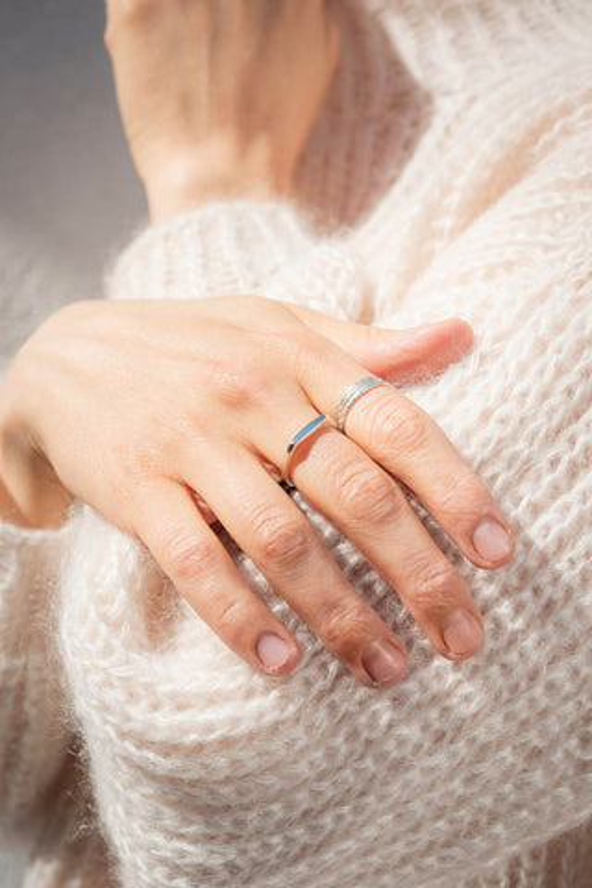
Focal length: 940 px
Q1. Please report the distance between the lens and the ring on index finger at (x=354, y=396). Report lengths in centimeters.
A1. About 25.2 cm from the camera.

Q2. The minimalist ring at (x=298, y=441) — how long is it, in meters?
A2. Around 0.021 m long.

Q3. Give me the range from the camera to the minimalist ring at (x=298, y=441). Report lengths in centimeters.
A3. The camera is 24.8 cm from the minimalist ring at (x=298, y=441).

